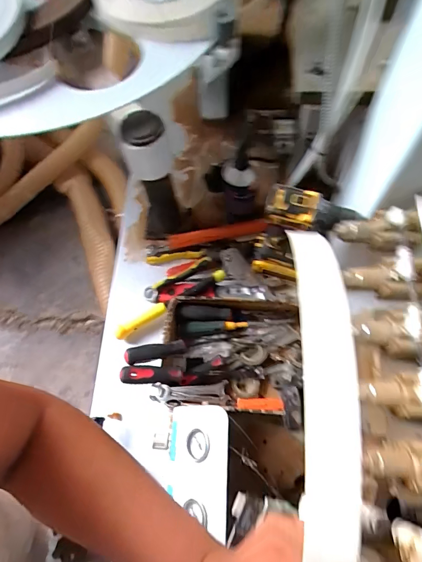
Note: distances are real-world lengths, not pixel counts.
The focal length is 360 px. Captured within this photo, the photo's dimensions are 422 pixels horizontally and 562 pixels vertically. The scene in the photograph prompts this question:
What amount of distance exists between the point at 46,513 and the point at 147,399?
300mm

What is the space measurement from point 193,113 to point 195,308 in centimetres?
50.6

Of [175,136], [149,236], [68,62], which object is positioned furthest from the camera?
[175,136]

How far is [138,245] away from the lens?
833 mm

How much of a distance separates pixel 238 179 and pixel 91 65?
0.321 metres

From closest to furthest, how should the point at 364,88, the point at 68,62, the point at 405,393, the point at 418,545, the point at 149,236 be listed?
the point at 418,545 < the point at 405,393 < the point at 364,88 < the point at 68,62 < the point at 149,236

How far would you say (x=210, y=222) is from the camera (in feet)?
2.590

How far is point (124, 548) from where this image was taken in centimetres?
28.2

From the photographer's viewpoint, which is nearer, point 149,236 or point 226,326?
point 226,326

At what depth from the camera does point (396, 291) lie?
18.12 inches

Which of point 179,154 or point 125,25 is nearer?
point 125,25

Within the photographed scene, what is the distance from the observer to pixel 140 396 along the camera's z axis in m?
0.620

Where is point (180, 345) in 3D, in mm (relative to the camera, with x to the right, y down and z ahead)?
(-56, 117, 660)

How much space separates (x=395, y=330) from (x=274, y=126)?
473mm

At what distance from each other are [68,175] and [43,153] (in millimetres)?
131

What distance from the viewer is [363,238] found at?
0.505 metres

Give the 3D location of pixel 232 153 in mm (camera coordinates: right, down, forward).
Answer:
(52, -309, 876)

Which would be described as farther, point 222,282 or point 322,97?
point 222,282

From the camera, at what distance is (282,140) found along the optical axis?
70.7 cm

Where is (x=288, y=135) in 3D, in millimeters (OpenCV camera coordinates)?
(148, -278, 695)

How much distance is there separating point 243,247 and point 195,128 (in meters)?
0.342

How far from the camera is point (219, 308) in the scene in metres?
0.715

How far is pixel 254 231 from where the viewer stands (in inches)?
30.45
